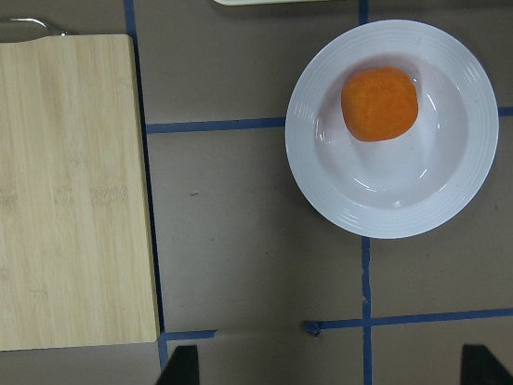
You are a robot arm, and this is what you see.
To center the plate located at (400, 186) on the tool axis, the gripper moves 10 cm to the right and 4 cm up.
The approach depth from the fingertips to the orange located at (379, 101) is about 26 cm.
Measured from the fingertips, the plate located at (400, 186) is 34 cm away.
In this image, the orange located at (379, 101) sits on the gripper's right.
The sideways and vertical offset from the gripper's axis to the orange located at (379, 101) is 7 cm to the right and 12 cm up.
